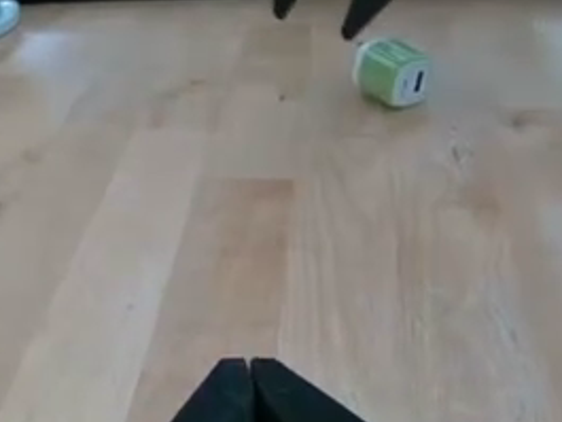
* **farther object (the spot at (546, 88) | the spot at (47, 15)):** the spot at (47, 15)
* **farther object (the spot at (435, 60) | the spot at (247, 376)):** the spot at (435, 60)
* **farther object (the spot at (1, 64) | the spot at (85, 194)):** the spot at (1, 64)
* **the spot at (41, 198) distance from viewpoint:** 33.7cm
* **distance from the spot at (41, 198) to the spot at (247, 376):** 26.9cm
